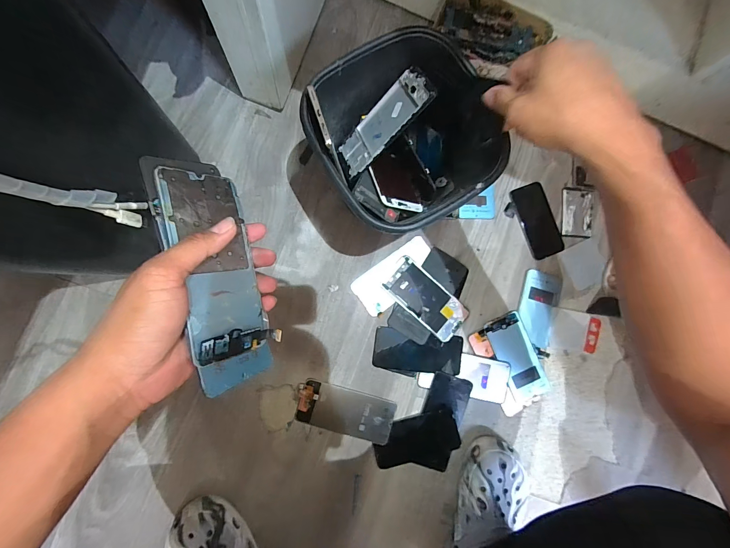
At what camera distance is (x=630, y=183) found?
244 mm

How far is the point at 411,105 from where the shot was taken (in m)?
0.410

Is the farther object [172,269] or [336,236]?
[336,236]

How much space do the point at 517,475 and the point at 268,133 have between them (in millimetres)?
709

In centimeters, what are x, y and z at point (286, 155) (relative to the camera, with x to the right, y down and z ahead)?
(-13.7, -20.6, 56.7)

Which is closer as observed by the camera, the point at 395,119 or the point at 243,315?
the point at 243,315

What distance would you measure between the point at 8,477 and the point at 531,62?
18.13 inches

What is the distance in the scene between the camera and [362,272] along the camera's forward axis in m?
0.570

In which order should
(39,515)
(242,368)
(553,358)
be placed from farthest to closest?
(553,358) > (242,368) > (39,515)

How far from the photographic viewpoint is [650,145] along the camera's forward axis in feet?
0.796

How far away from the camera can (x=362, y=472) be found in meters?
0.540

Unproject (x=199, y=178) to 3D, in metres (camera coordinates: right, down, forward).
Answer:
(-0.137, -0.079, 0.269)

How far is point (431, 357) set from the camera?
56.3 centimetres

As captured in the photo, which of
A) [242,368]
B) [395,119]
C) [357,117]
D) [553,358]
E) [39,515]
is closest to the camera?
[39,515]

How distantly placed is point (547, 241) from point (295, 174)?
1.574 feet

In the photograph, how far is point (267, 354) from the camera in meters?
0.295

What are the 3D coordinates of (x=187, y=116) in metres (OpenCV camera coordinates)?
(-0.301, -0.267, 0.552)

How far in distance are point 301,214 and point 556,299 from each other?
491mm

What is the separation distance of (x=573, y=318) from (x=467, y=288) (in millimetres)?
208

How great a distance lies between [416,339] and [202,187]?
413 mm

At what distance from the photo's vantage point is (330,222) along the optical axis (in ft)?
1.883

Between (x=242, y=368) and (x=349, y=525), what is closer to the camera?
(x=242, y=368)

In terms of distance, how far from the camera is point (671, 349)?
9.97 inches
